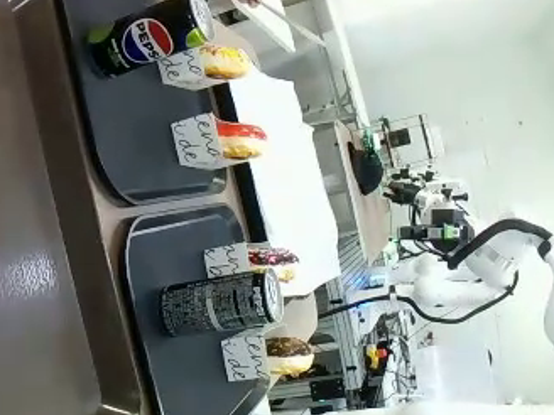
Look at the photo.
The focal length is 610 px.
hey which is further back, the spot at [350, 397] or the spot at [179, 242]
the spot at [350, 397]
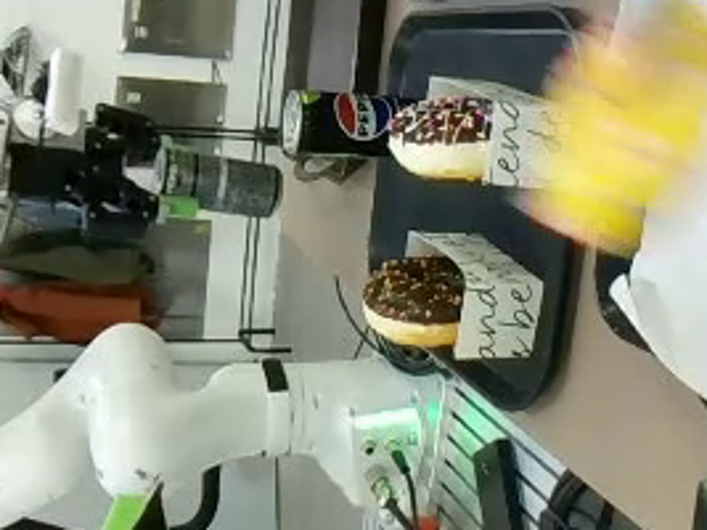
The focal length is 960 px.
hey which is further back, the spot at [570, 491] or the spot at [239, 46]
the spot at [239, 46]
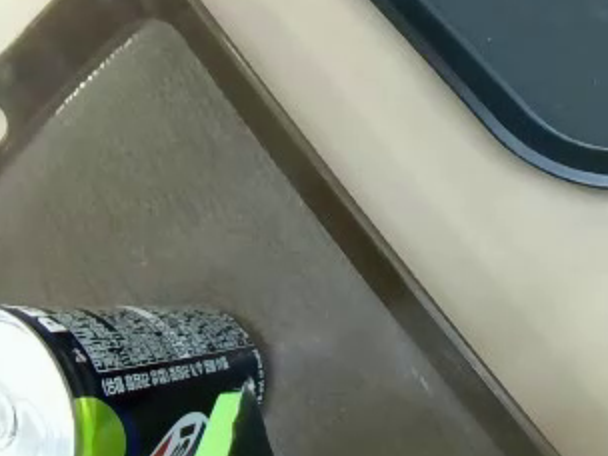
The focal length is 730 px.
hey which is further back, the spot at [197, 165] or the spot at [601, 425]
the spot at [197, 165]
